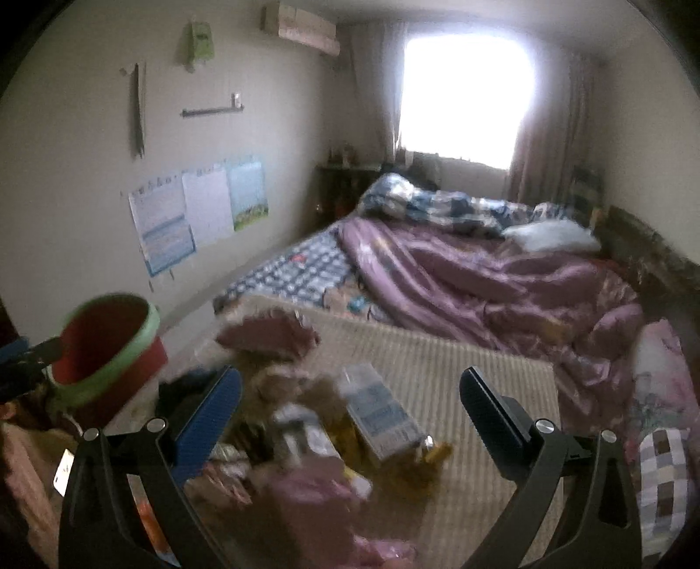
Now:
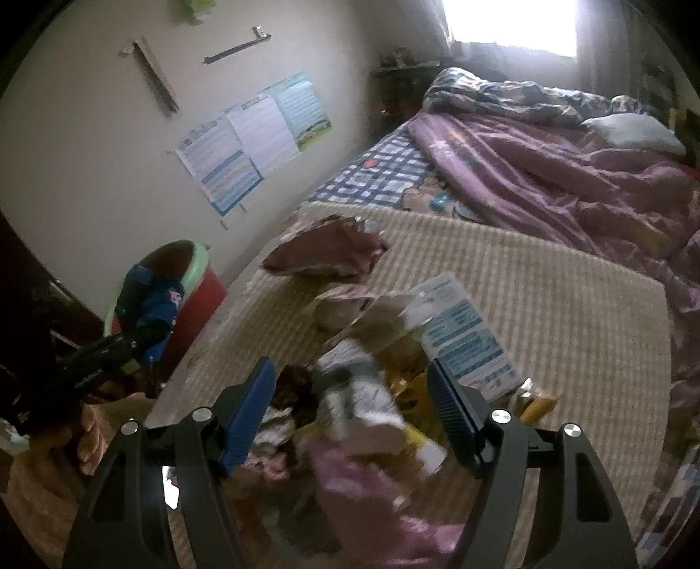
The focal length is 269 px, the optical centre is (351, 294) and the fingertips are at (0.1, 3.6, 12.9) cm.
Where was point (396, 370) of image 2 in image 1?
[327, 427]
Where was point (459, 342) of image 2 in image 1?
[375, 410]
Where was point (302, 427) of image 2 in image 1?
[257, 466]
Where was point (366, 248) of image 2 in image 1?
[304, 339]
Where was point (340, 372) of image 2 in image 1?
[292, 421]
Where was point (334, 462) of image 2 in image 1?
[296, 481]
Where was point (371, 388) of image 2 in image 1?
[317, 432]
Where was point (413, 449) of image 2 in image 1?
[347, 481]
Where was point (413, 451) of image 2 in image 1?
[347, 482]
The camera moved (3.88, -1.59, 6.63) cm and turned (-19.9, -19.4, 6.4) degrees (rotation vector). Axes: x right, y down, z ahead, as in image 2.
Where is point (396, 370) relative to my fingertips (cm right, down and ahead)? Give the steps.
Match in image 1: (327, 427)
Lens distortion: too large to triangulate
Estimated depth ≈ 17.7 cm
Right of the camera ≈ 3.1 cm
Down from the camera ≈ 5.2 cm
From the fingertips = (right, down, depth) - fingertips = (3.1, 5.2, 17.7) - (0.1, 3.6, 12.9) = (3.0, 1.6, 4.8) cm
Between the fingers? no
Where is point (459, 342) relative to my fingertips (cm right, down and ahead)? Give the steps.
Match in image 1: (375, 410)
Lens distortion: too large to triangulate
Estimated depth ≈ 17.4 cm
Right of the camera ≈ 7.5 cm
Down from the camera ≈ 3.3 cm
From the fingertips = (right, down, depth) - fingertips = (7.5, 3.3, 17.4) - (0.1, 3.6, 12.9) = (7.4, -0.3, 4.5) cm
Between the fingers? no
